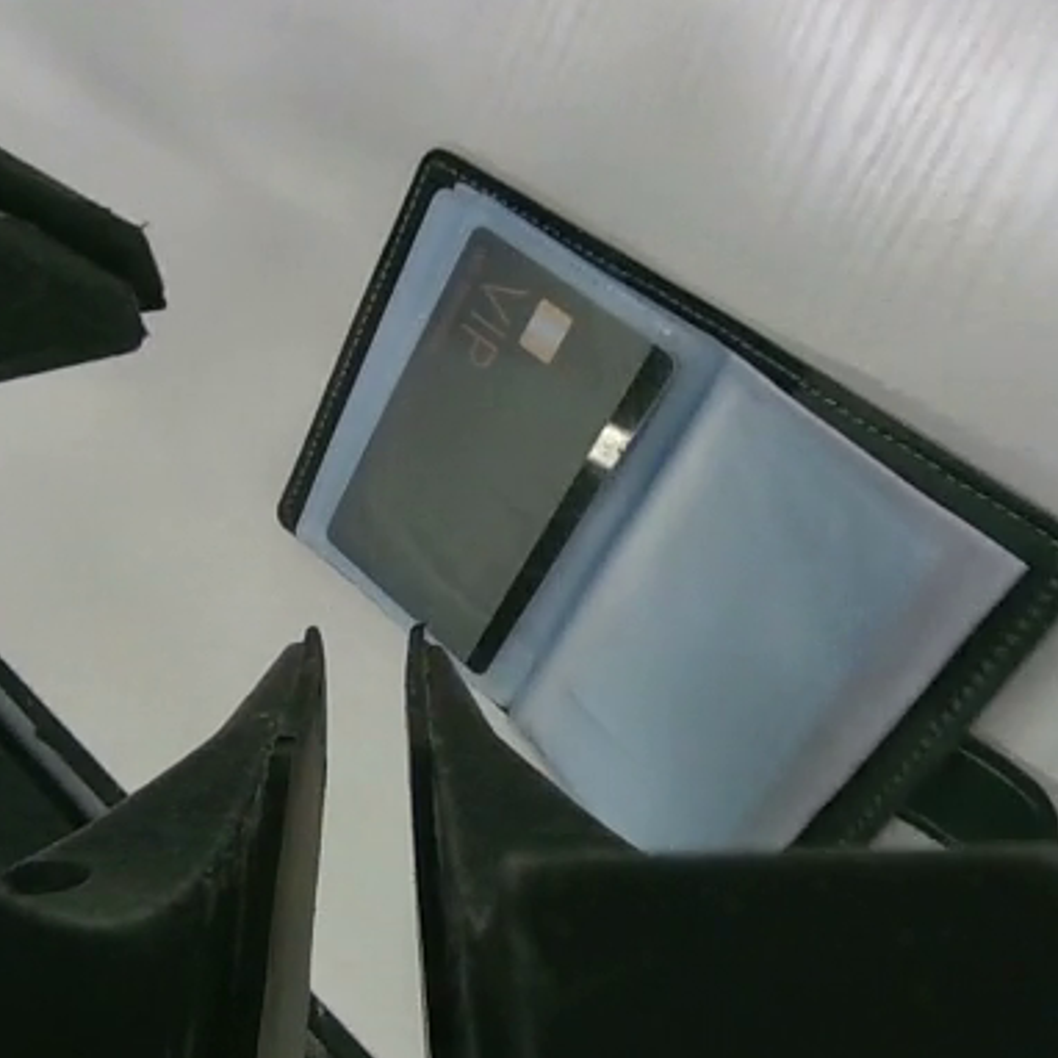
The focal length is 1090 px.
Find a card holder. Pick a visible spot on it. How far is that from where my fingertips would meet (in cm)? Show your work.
Where the fingertips would meet: pixel (367, 668), depth ≈ 14.9 cm
Card holder: pixel (732, 594), depth ≈ 20.7 cm
Ahead = object depth - fingertip depth = 20.7 - 14.9 = 5.8 cm
Right of the fingertips ≈ 6.7 cm
Down from the fingertips ≈ -0.6 cm
Total distance = √(ahead² + right² + down²) = √(5.8² + 6.7² + (-0.6)²) = 8.9 cm
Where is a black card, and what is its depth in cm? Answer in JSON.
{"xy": [524, 394], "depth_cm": 22.6}
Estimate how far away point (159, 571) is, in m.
0.326
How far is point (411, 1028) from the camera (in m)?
0.288
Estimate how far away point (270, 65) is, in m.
0.271
